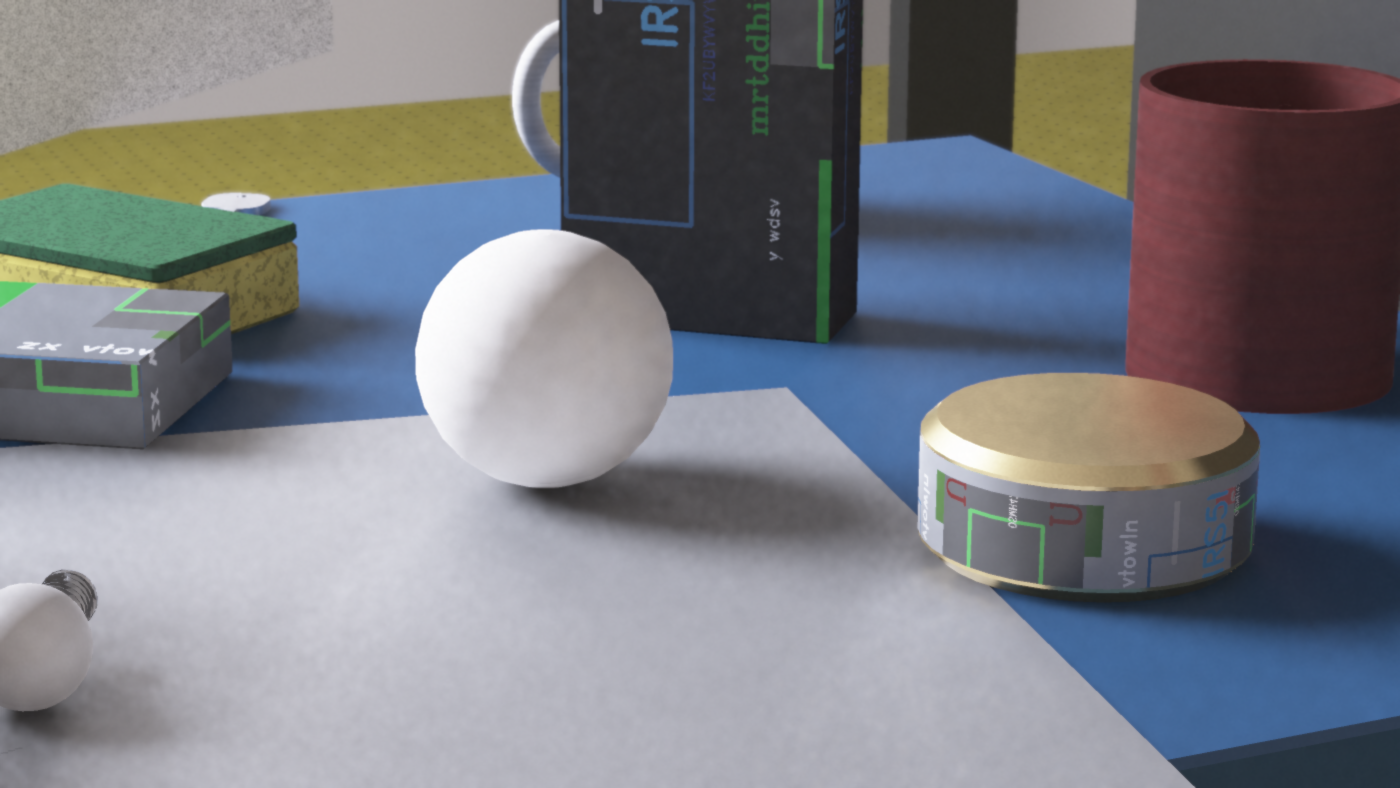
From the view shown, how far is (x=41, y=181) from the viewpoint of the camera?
15.890 ft

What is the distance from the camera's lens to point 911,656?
675mm

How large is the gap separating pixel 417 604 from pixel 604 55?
26.5 cm

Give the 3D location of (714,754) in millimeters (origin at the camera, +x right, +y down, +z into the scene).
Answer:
(3, 77, 623)

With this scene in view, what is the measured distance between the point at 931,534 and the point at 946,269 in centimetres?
29.4

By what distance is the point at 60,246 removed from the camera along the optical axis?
0.92 meters

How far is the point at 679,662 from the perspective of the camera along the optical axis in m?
0.67

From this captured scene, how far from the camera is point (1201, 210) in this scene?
2.777 ft

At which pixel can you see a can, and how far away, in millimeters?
(1088, 486), 696 millimeters

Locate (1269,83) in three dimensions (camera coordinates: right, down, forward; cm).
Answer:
(17.7, -9.6, 90.4)

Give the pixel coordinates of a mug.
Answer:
[1267, 233]

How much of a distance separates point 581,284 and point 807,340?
0.588ft

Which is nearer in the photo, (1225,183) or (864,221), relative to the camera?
(1225,183)

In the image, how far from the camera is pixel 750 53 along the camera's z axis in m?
0.90

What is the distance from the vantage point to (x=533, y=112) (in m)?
1.05

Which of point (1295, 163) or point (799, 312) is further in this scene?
point (799, 312)

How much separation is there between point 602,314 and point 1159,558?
0.516 feet

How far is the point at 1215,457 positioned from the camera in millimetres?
708

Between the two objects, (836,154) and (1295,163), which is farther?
(836,154)
